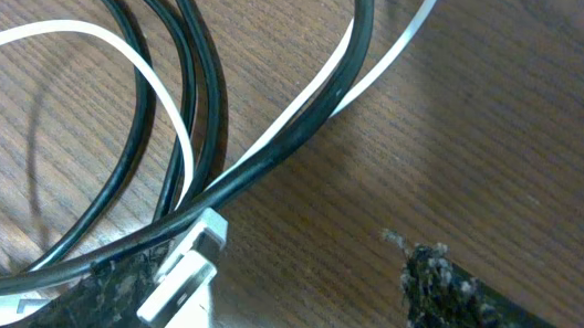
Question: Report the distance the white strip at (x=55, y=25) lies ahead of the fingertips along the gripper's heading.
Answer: 0.073 m

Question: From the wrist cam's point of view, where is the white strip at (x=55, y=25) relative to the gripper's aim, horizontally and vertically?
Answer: left: 0.083 m, up: 0.060 m

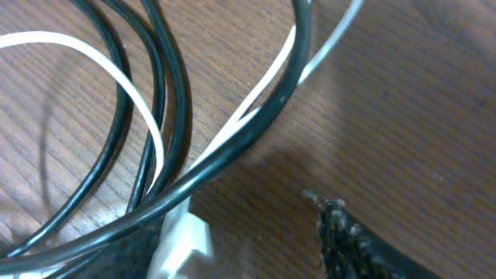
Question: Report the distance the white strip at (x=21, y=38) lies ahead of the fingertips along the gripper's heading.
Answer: 0.055 m

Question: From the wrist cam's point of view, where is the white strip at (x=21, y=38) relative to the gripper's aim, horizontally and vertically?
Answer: left: 0.107 m, up: 0.065 m

